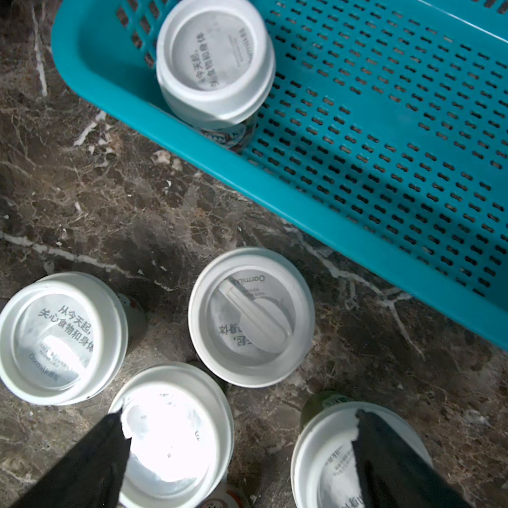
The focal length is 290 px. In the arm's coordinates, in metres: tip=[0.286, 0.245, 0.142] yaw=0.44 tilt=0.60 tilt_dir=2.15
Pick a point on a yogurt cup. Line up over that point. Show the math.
Yogurt cup: pixel (213, 43)
Where the gripper would land: (248, 380)
Error right in the picture ≈ -0.022 m
Error up in the picture ≈ 0.183 m
Picture right, in the arm's axes = (cos(yaw), sin(yaw)) = (cos(0.44), sin(0.44)) = (0.905, 0.426)
Picture up, in the arm's axes = (-sin(yaw), cos(yaw)) = (-0.426, 0.905)
Move = error right · picture right + error up · picture up = -0.022 · (0.905, 0.426) + 0.183 · (-0.426, 0.905) = (-0.098, 0.156) m
Target = tip + move = (0.286, 0.245) + (-0.098, 0.156) = (0.188, 0.401) m
Length of the move = √((-0.098)² + 0.156²) = 0.184 m
Lined up before the move (within 0.02 m)? 0.184 ≥ 0.02, so no
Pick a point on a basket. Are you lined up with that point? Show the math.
Basket: pixel (448, 147)
Where the gripper would land: (248, 380)
Error right in the picture ≈ 0.153 m
Error up in the picture ≈ 0.152 m
Picture right, in the arm's axes = (cos(yaw), sin(yaw)) = (cos(0.44), sin(0.44)) = (0.905, 0.426)
Picture up, in the arm's axes = (-sin(yaw), cos(yaw)) = (-0.426, 0.905)
Move = error right · picture right + error up · picture up = 0.153 · (0.905, 0.426) + 0.152 · (-0.426, 0.905) = (0.074, 0.203) m
Target = tip + move = (0.286, 0.245) + (0.074, 0.203) = (0.360, 0.448) m
Length of the move = √(0.074² + 0.203²) = 0.216 m
Lined up (within 0.02 m)? 0.216 ≥ 0.02, so no
